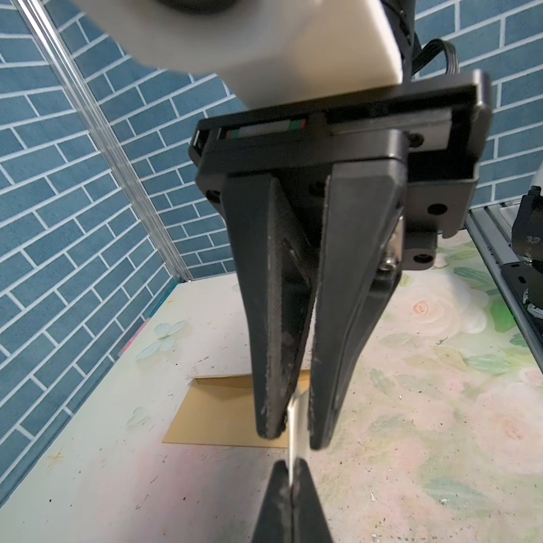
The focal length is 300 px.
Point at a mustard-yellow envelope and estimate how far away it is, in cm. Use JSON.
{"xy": [212, 413], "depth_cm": 44.6}
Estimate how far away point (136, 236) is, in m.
0.767
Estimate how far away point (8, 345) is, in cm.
49.8
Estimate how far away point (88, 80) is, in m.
0.640
